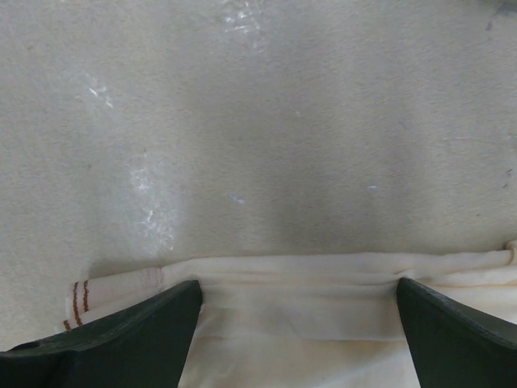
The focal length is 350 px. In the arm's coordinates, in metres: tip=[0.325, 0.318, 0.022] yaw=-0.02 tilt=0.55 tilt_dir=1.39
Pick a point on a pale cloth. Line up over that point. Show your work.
Pale cloth: pixel (300, 326)
Going straight down, the gripper lands at: (294, 280)
Offset right in the image: about 0.002 m
Offset up in the image: about -0.021 m
Image right, in the arm's axes = (cos(yaw), sin(yaw)) = (cos(-0.02), sin(-0.02)) = (1.000, -0.020)
Image up, in the arm's axes = (-sin(yaw), cos(yaw)) = (0.020, 1.000)
Move = offset right * image right + offset up * image up = 0.002 * (1.000, -0.020) + (-0.021) * (0.020, 1.000) = (0.002, -0.021) m
New position = tip + move = (0.325, 0.318) + (0.002, -0.021) = (0.327, 0.297) m
Length of the move = sqrt(0.002^2 + (-0.021)^2) = 0.021 m
Already lined up (within 0.02 m)? 0.021 >= 0.02, so no
